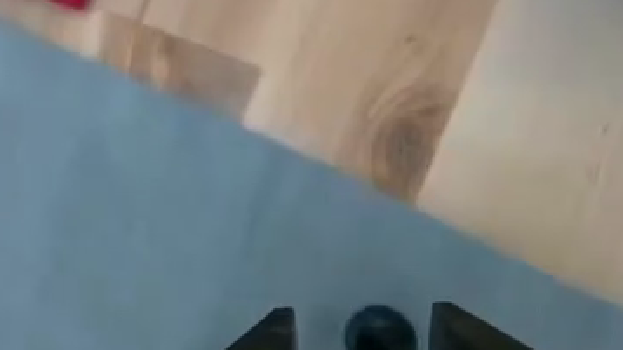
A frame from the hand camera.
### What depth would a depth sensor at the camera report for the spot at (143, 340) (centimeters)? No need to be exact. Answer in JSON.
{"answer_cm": 13}

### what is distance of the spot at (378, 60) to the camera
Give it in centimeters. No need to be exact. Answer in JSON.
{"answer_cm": 13}

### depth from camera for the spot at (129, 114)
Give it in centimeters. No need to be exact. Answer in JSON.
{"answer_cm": 14}

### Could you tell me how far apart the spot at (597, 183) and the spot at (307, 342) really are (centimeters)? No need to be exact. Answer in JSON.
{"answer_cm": 7}

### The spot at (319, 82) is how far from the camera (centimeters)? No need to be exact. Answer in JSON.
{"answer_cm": 13}

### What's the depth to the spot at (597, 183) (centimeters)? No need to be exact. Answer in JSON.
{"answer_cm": 12}

